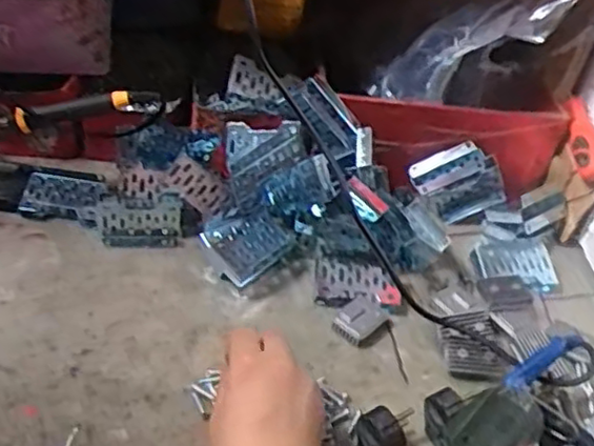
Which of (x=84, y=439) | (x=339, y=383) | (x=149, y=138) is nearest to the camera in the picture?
(x=84, y=439)

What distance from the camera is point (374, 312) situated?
24.24 inches

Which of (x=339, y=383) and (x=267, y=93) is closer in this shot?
(x=339, y=383)

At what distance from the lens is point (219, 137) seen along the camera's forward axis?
685mm

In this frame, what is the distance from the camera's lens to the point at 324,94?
2.221ft

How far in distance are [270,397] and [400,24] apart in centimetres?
49.8

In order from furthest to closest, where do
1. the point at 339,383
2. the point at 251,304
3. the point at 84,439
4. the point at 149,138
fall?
the point at 149,138, the point at 251,304, the point at 339,383, the point at 84,439

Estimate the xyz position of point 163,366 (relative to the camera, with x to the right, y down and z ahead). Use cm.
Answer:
(-10.5, 11.3, 54.1)

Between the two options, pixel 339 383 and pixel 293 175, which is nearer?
pixel 339 383

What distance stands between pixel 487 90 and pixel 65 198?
1.473ft

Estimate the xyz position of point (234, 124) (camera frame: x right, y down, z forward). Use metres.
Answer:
(-0.061, -0.097, 0.680)

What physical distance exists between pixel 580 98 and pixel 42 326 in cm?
58.7

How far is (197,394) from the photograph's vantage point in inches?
20.65

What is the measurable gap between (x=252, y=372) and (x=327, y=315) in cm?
17.3

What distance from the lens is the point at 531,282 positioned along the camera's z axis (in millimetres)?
679

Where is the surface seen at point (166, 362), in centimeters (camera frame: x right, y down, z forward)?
(-10.3, 11.0, 54.4)

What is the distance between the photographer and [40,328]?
55.3 centimetres

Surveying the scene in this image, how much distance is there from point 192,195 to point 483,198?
305mm

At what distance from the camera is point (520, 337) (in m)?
0.61

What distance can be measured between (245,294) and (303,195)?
0.364 ft

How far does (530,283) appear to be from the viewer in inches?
26.78

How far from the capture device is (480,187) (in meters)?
0.73

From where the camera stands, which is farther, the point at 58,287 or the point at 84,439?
the point at 58,287
